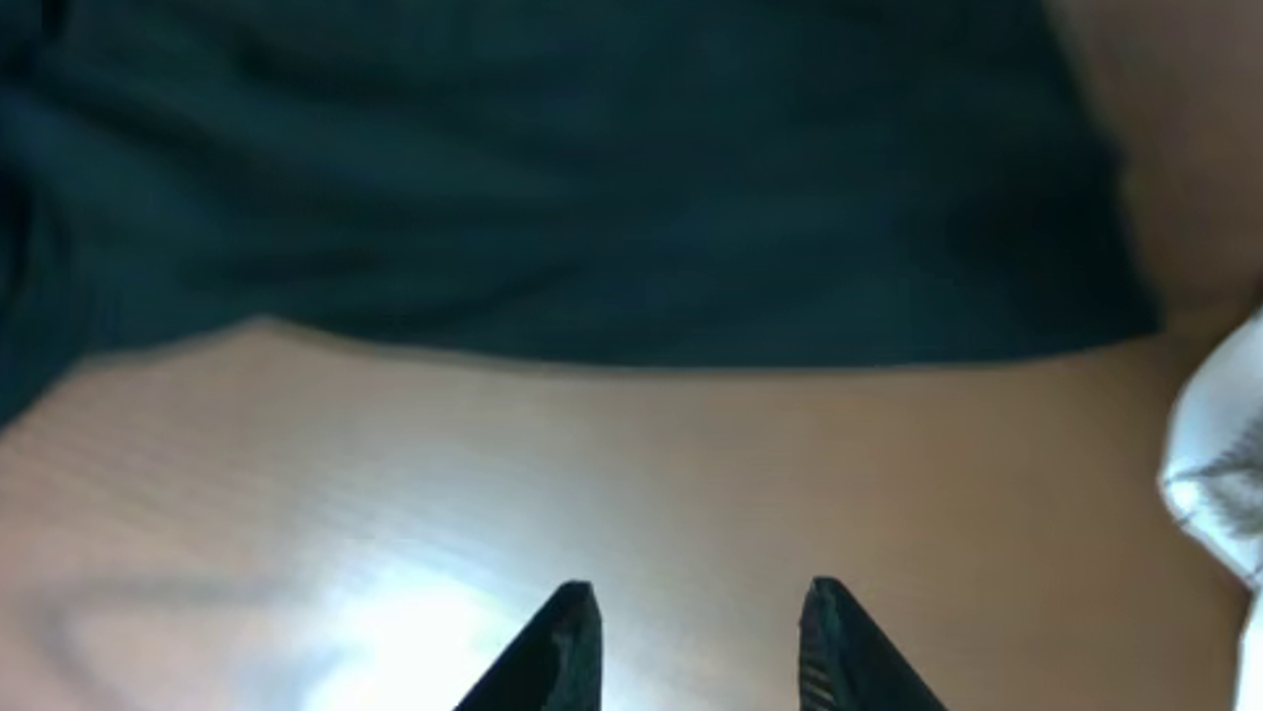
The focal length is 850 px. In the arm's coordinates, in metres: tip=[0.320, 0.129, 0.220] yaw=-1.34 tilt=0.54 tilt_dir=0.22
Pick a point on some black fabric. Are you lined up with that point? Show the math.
Black fabric: pixel (589, 118)
Where the gripper would land: (701, 493)
Gap right in the image ≈ -0.045 m
Gap up in the image ≈ 0.147 m
Image right, in the arm's axes = (cos(yaw), sin(yaw)) = (cos(-1.34), sin(-1.34)) = (0.229, -0.973)
Image up, in the arm's axes = (-sin(yaw), cos(yaw)) = (0.973, 0.229)
Move = gap right × image right + gap up × image up = -0.045 × (0.229, -0.973) + 0.147 × (0.973, 0.229) = (0.133, 0.077) m
New position = tip + move = (0.320, 0.129) + (0.133, 0.077) = (0.453, 0.206) m
Distance to move = √(0.133² + 0.077²) = 0.154 m
Lined up (within 0.02 m)? 0.154 ≥ 0.02, so no
